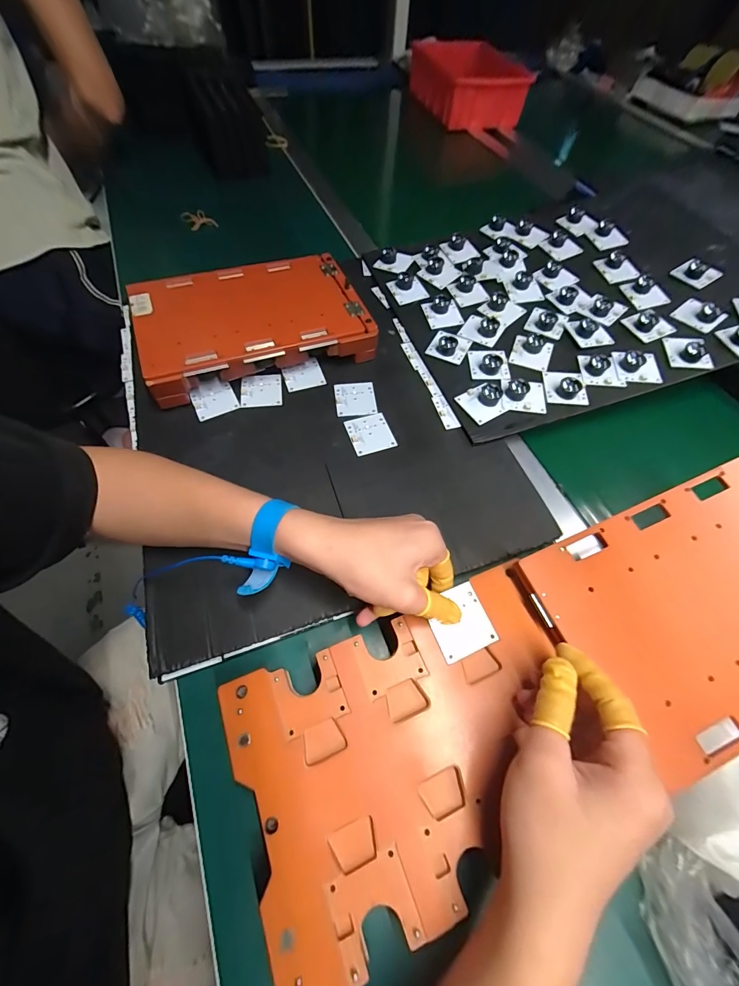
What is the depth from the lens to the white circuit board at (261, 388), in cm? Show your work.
Edge pixels: (240, 391), (282, 391)
True size across the view ≈ 4.7 cm
Apparent size = 282 − 240 = 42 px
Focal length ≈ 370 px
Depth = focal length × true size / apparent size = 370 × 4.7 / 42 = 41.4 cm
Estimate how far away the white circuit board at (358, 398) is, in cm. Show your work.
Edge pixels: (335, 400), (376, 400)
True size across the view ≈ 4.6 cm
Apparent size = 376 − 335 = 41 px
Depth = focal length × true size / apparent size = 370 × 4.6 / 41 = 41.5 cm
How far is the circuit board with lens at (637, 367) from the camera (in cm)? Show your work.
Edge pixels: (612, 352), (662, 383)
True size across the view ≈ 6.7 cm
Apparent size = √((662 − 612)² + (383 − 352)²) = 59 px
Depth = focal length × true size / apparent size = 370 × 6.7 / 59 = 42.0 cm
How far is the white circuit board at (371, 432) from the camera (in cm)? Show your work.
Edge pixels: (350, 440), (390, 428)
True size across the view ≈ 4.4 cm
Apparent size = √((390 − 350)² + (440 − 428)²) = 42 px
Depth = focal length × true size / apparent size = 370 × 4.4 / 42 = 38.8 cm
